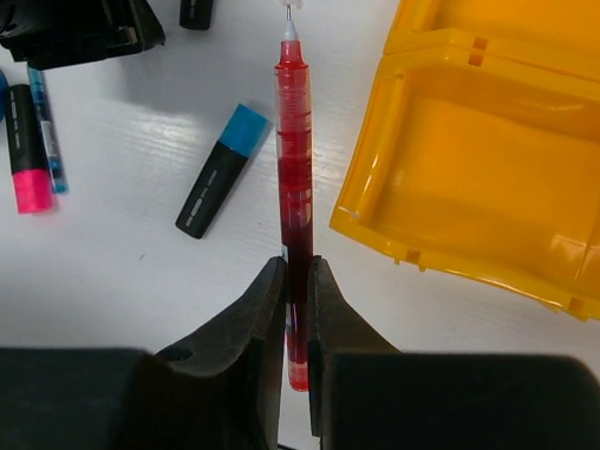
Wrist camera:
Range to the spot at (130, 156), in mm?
370

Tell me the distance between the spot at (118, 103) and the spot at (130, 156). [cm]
4.4

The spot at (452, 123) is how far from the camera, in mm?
317

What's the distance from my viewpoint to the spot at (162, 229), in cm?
36.7

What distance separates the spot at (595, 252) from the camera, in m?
0.294

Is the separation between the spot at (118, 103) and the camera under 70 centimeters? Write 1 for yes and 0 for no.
1

